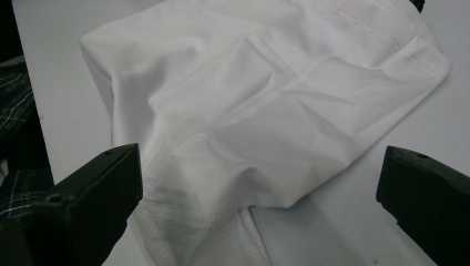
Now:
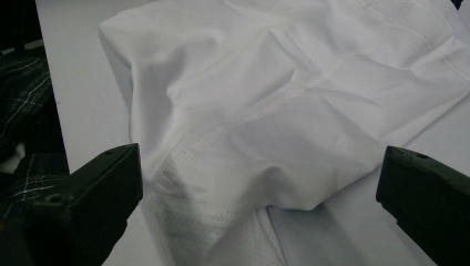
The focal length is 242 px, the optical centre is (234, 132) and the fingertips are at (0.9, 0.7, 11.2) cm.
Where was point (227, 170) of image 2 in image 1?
[207, 174]
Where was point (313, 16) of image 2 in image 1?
[287, 21]
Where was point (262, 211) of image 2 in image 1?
[244, 211]
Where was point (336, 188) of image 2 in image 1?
[313, 186]
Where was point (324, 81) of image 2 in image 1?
[300, 83]
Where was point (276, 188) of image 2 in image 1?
[254, 189]
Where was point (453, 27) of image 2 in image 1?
[416, 27]
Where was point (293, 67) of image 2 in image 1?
[270, 71]
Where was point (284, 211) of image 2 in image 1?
[266, 209]
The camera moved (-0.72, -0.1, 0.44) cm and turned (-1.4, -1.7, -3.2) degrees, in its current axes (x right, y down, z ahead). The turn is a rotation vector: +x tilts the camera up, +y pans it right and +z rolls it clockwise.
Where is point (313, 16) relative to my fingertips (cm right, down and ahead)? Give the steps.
Same point in image 1: (287, 21)
Lens distortion: small
Corrected for the turn = (287, 21) rotated by (1.4, 1.7, 3.2) degrees = (302, 16)
Shift in x = 302 - 313 = -11 px
Pixels from centre = 302 - 234 = 68 px
Depth = (focal length · move right - pixels from centre · move ahead) / shift = (242 · (-0.72) - 68 · 0.44) / (-11) = (-174.24 - 29.92) / (-11) = -204.16 / (-11) = 18.6 cm
Right of the camera = (x - centre x) · depth / focal length = (313 - 234) · 18.6 / 242 = 6.1 cm
Down from the camera = (y - centre y) · depth / focal length = (16 - 132) · 18.6 / 242 = -8.9 cm
Offset = (right, down, depth) - fingertips = (6.1, -8.9, 18.6) - (0.9, 0.7, 11.2) = (5.2, -9.6, 7.4) cm
Between the fingers? no
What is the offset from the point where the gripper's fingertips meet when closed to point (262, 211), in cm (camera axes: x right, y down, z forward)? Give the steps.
Same point in image 1: (244, 211)
Lens distortion: small
Corrected for the turn = (244, 211) rotated by (1.4, 1.7, 3.2) degrees = (247, 205)
Shift in x = 247 - 262 = -15 px
Pixels from centre = 247 - 234 = 13 px
Depth = (focal length · move right - pixels from centre · move ahead) / shift = (242 · (-0.72) - 13 · 0.44) / (-15) = (-174.24 - 5.72) / (-15) = -179.96 / (-15) = 12.0 cm
Right of the camera = (x - centre x) · depth / focal length = (262 - 234) · 12.0 / 242 = 1.4 cm
Down from the camera = (y - centre y) · depth / focal length = (211 - 132) · 12.0 / 242 = 3.9 cm
Offset = (right, down, depth) - fingertips = (1.4, 3.9, 12.0) - (0.9, 0.7, 11.2) = (0.5, 3.2, 0.8) cm
Between the fingers? no
